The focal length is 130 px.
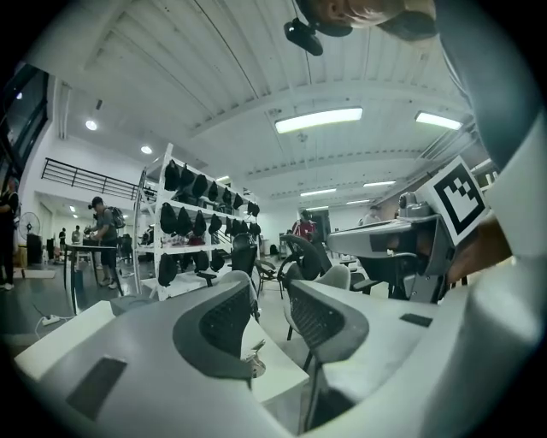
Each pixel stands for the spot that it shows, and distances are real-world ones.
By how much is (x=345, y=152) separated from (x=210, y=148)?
3.112 metres

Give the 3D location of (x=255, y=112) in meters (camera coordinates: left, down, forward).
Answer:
(0.232, -1.451, 1.466)

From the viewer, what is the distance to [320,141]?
238.0cm

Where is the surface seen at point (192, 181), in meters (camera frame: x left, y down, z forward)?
(0.813, -0.374, 1.162)

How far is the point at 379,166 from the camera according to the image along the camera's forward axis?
321.7 centimetres

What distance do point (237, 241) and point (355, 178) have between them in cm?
475.5

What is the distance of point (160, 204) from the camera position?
86.4 cm

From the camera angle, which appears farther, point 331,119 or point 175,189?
point 331,119

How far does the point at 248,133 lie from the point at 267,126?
39.0 centimetres

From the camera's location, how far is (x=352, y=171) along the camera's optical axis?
3668mm

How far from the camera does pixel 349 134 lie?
83.28 inches

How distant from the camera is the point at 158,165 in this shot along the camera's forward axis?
1.015 metres

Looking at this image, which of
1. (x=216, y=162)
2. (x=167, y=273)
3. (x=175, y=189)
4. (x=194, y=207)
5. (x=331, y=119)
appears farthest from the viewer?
(x=216, y=162)

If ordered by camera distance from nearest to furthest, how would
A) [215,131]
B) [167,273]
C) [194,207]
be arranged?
[167,273] < [194,207] < [215,131]

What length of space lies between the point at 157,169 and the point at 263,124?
1.730m

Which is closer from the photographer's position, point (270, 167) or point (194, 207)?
point (194, 207)

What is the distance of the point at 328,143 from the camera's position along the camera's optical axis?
242.5 centimetres

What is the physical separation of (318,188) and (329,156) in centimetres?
202.8

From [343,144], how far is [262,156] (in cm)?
184.2

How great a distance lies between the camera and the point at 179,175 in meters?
1.000

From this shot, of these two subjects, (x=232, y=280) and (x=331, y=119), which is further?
(x=331, y=119)

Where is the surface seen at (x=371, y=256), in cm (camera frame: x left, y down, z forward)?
(-10.6, 4.1, 11.7)

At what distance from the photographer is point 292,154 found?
2.826 metres
